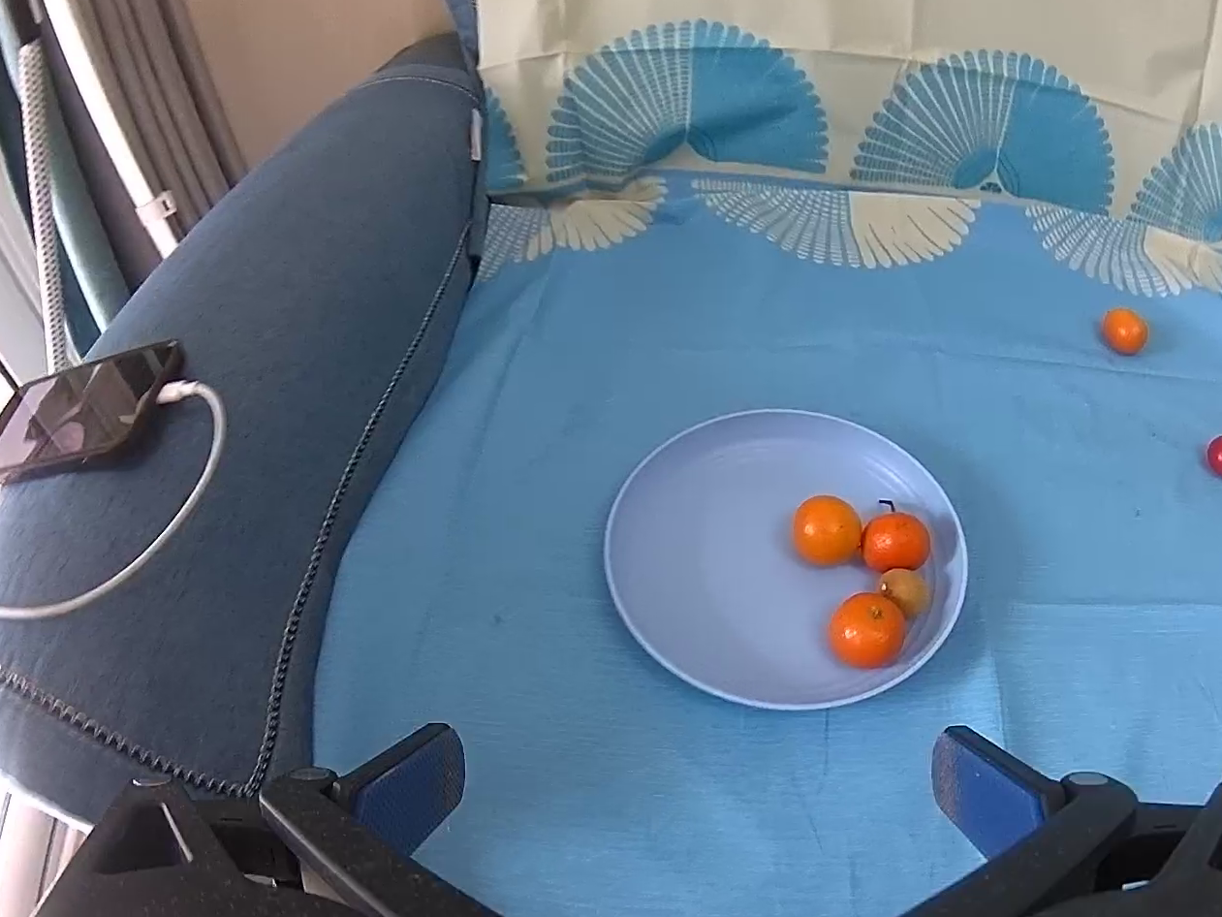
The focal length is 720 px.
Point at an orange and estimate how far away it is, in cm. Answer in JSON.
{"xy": [865, 625], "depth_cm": 34.5}
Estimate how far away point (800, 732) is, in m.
0.345
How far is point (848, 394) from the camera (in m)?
0.474
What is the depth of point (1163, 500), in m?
0.416
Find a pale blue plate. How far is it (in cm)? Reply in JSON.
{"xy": [709, 581], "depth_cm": 39.1}
